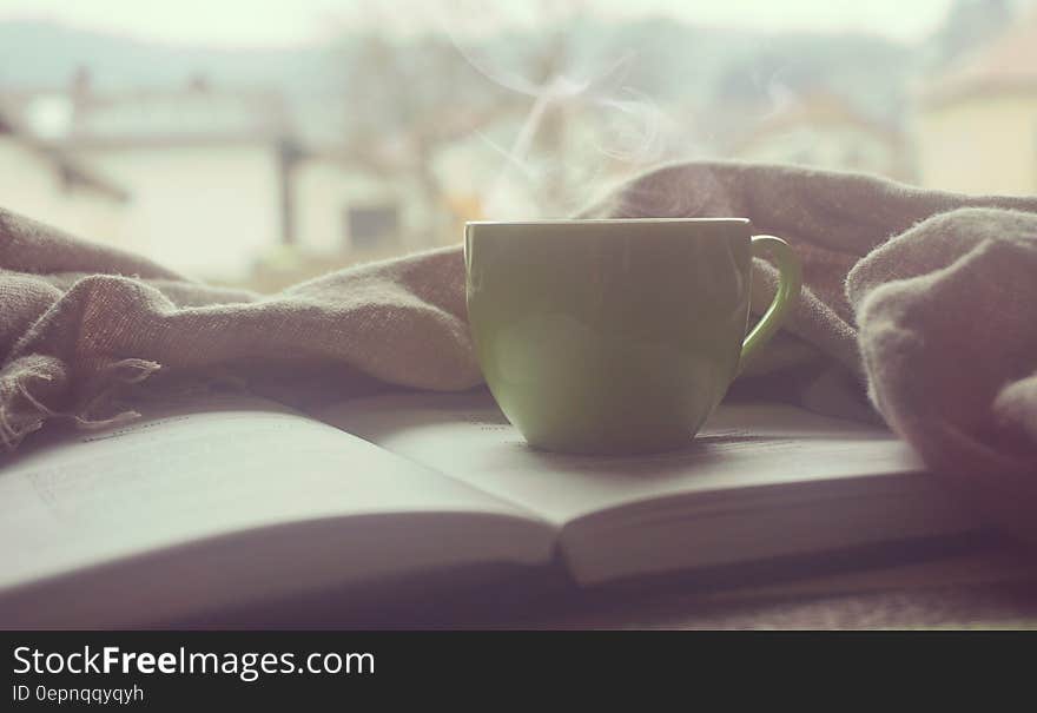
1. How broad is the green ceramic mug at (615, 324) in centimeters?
10.0
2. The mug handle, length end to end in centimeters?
4.6
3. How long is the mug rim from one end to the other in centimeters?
8.7
